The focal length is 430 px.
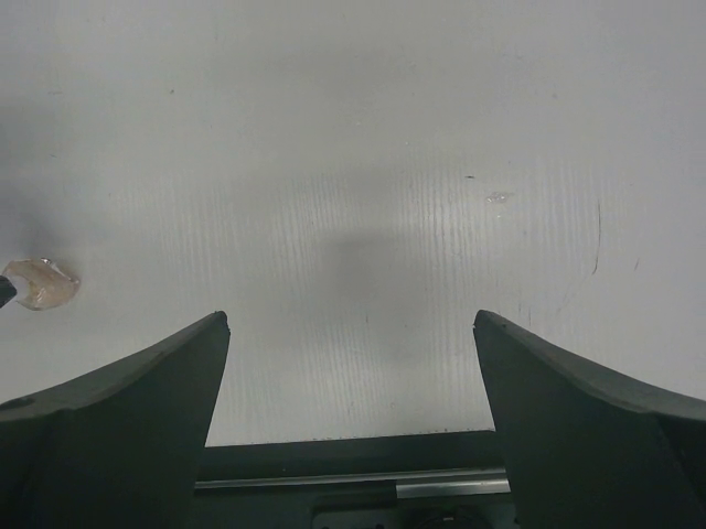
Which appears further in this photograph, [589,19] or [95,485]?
[589,19]

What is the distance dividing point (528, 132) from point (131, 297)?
0.983 feet

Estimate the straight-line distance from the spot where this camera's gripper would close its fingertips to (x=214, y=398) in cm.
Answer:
5.1

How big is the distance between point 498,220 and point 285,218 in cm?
14.5

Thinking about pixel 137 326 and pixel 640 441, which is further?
pixel 137 326

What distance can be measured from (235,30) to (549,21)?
0.678 feet

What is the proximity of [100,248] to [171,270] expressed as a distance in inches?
2.15

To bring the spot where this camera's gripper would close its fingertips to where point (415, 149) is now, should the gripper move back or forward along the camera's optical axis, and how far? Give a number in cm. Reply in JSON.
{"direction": "forward", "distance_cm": 13.9}

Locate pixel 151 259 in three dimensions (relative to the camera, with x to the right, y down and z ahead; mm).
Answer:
(-145, -7, 307)

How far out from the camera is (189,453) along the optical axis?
11.6 cm

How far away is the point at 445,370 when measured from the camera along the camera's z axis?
11.95 inches

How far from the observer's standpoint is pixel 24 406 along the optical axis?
72mm

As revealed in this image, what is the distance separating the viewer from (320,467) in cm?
31.8

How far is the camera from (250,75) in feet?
0.951

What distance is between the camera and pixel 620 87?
27.7 centimetres

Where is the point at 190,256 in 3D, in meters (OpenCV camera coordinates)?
(-0.117, -0.010, 0.305)

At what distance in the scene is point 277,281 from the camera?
303 mm

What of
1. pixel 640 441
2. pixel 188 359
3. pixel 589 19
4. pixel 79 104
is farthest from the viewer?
pixel 79 104

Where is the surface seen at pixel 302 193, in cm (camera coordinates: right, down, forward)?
(-3.5, -5.3, 29.6)

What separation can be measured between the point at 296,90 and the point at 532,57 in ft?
0.514

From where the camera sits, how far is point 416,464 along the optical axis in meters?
0.314

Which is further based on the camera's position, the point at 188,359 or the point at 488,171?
the point at 488,171

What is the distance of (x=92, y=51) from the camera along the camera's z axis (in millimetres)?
294

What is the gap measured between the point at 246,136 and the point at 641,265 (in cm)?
28.2

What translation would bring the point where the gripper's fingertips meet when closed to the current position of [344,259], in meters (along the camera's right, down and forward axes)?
(-0.005, -0.025, 0.149)

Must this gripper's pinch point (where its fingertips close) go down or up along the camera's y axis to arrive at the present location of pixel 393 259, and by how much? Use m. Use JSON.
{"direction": "up", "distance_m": 0.025}

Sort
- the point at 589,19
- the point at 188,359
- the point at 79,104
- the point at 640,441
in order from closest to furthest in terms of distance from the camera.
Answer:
the point at 640,441 → the point at 188,359 → the point at 589,19 → the point at 79,104
